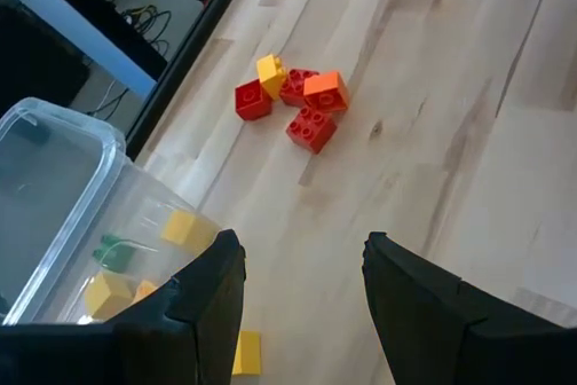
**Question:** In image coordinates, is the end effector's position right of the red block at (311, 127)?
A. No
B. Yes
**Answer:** A

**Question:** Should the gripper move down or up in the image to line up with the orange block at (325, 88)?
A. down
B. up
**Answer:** B

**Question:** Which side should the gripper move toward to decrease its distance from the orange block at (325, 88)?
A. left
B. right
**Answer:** B

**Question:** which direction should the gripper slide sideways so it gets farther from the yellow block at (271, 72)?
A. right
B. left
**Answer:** A

